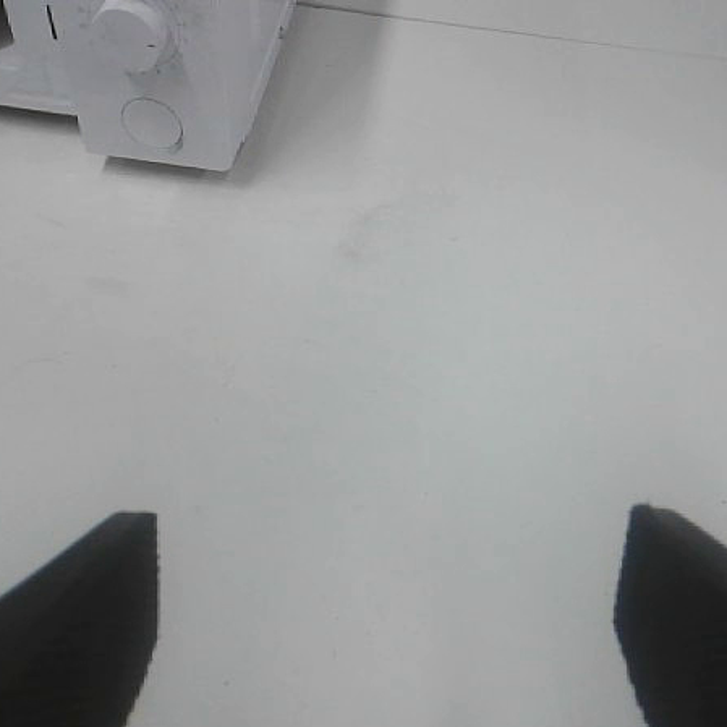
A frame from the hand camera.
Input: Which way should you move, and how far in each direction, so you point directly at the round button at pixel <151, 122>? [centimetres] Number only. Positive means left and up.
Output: (13, 3)
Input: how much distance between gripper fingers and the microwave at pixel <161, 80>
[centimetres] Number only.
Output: 41
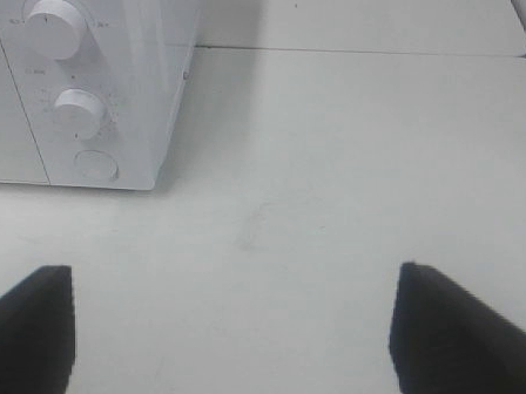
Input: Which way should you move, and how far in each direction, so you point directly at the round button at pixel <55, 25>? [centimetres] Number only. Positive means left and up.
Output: (11, 2)
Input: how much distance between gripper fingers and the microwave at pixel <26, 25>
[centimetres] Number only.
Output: 31
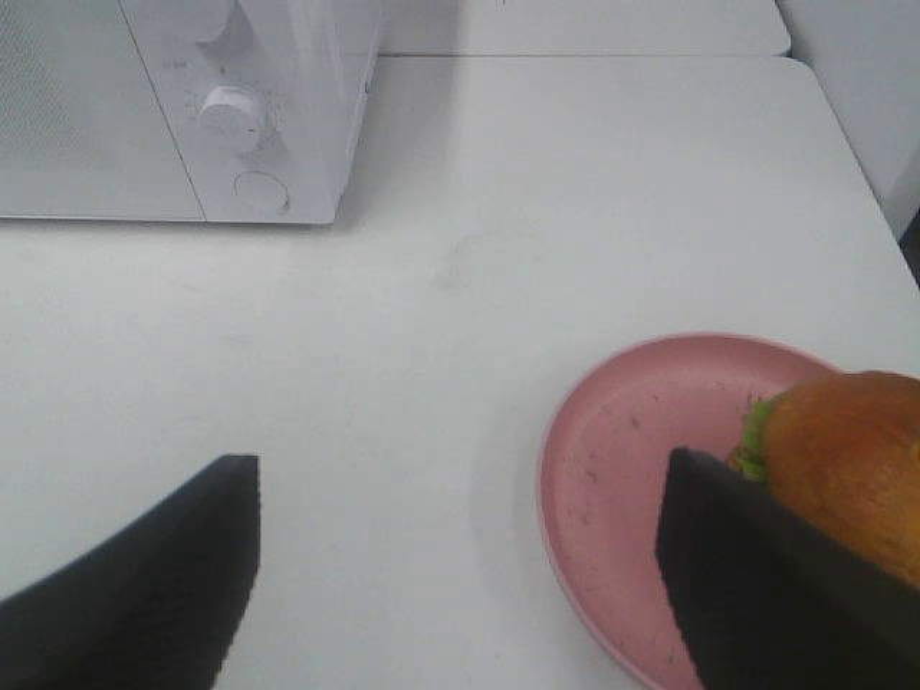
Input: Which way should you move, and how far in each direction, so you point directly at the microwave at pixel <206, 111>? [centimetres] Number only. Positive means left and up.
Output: (14, 3)
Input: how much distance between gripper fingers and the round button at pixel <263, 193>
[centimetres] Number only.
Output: 41
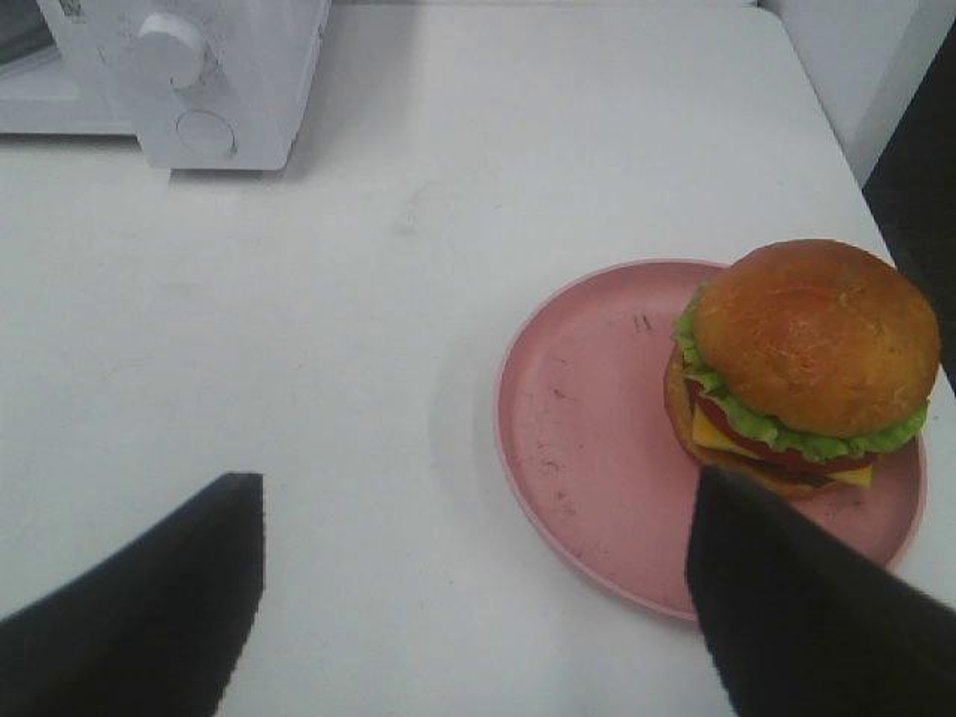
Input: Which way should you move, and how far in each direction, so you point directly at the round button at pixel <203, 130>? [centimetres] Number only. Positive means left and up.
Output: (17, 2)
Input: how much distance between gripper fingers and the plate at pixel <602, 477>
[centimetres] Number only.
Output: 27
